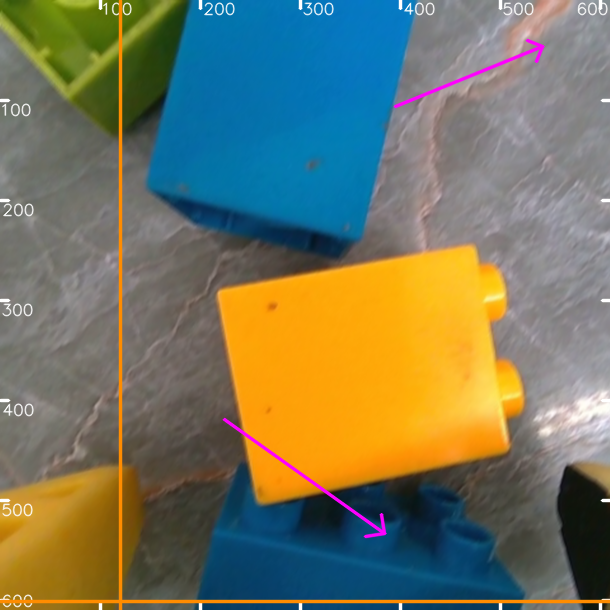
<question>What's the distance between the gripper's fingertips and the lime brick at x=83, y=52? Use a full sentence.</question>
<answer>The straight-line distance between the gripper tips and the lime brick at x=83, y=52 is 0.090 meters.</answer>
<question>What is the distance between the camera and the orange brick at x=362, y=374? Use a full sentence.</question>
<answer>The orange brick at x=362, y=374 has a depth from the camera of 0.072 meters.</answer>
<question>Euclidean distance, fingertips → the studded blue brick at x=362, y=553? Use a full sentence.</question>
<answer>The studded blue brick at x=362, y=553 lies roughly 0.019 meters from the fingertips.</answer>
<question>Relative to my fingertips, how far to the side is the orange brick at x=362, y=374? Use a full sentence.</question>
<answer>Compared with the fingertips, the orange brick at x=362, y=374 sits off to the side by 0.003 meters right.</answer>
